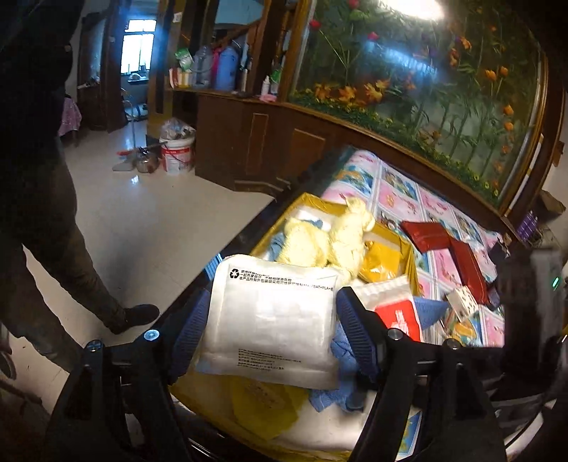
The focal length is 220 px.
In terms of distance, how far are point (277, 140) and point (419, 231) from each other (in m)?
1.319

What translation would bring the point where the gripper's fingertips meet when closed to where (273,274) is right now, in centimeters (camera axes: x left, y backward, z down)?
(-0.1, 1.3, -1.2)

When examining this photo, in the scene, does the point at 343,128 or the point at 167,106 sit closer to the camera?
the point at 343,128

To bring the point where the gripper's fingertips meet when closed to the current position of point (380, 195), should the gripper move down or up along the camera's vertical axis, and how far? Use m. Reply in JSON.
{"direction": "up", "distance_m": 0.120}

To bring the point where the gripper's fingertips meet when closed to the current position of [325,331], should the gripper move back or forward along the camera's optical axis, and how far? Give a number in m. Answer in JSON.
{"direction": "back", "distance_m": 0.028}

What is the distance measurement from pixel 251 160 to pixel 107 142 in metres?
2.207

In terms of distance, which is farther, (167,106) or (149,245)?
(167,106)

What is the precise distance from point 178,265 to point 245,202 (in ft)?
2.392

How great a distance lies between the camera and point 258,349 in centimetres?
9.9

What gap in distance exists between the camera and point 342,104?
118.2 centimetres

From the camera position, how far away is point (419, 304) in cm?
18.1

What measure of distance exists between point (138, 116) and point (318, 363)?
398.0cm

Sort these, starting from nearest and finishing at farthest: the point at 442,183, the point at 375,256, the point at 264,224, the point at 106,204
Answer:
the point at 375,256
the point at 264,224
the point at 442,183
the point at 106,204

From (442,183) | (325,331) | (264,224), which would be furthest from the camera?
(442,183)

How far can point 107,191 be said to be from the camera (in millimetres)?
1428

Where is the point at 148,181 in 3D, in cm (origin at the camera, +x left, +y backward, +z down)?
(106.1, -161.5, -44.3)

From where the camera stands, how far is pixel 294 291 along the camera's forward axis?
0.372 ft

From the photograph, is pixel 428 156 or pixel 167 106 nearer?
pixel 428 156

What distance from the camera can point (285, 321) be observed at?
0.346 ft

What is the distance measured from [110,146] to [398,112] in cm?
300.1

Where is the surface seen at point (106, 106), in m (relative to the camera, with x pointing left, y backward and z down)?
(2.482, -2.119, -1.888)

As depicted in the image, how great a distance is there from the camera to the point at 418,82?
0.877m

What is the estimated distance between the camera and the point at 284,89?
1245mm

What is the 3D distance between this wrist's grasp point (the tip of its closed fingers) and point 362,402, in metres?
0.137

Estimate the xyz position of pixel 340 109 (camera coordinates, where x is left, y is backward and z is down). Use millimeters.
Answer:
(-433, -1208, -794)

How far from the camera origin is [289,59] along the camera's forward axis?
1.100 meters

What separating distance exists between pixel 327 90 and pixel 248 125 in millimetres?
586
